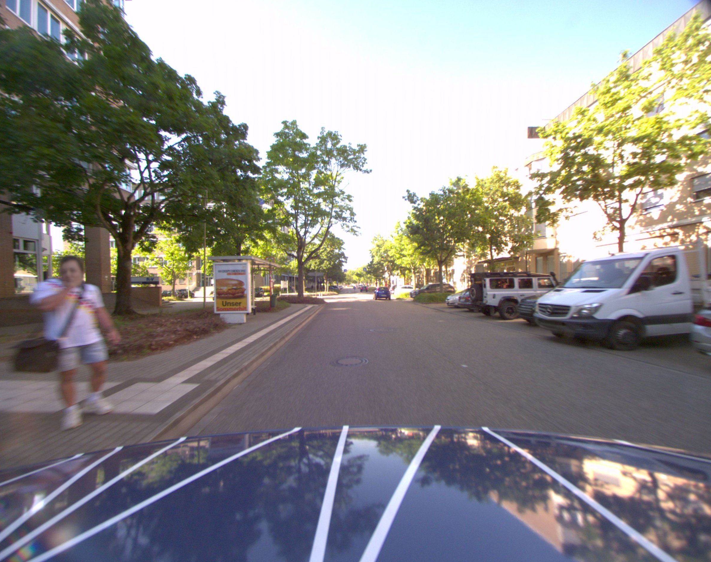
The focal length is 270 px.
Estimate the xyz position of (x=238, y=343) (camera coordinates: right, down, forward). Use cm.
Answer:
(-320, 169, 723)

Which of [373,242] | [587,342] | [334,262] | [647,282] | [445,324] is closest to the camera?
[587,342]

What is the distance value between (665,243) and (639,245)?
1441 mm

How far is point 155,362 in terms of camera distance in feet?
17.4

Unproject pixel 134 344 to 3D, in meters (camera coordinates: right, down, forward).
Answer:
(-4.29, 1.24, 5.07)

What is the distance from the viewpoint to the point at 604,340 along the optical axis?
6.27m

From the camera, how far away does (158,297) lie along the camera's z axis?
723 inches

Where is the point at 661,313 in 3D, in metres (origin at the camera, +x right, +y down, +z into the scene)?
(6.76, 0.73, 6.22)

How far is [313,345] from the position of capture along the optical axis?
7851mm

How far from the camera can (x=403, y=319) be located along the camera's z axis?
1321 centimetres

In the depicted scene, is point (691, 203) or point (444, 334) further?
point (691, 203)

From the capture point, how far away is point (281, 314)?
14.3m

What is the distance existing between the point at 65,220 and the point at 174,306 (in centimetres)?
1257

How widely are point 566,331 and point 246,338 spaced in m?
8.49

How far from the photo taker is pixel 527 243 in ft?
75.9

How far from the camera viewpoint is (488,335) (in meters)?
8.92

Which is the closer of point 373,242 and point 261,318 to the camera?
point 261,318

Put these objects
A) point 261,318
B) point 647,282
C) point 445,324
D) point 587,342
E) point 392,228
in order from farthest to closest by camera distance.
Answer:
point 392,228, point 261,318, point 445,324, point 647,282, point 587,342

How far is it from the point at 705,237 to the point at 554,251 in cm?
1000

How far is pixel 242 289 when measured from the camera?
31.9 feet

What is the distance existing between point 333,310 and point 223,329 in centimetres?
1021

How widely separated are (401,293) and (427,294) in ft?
28.2
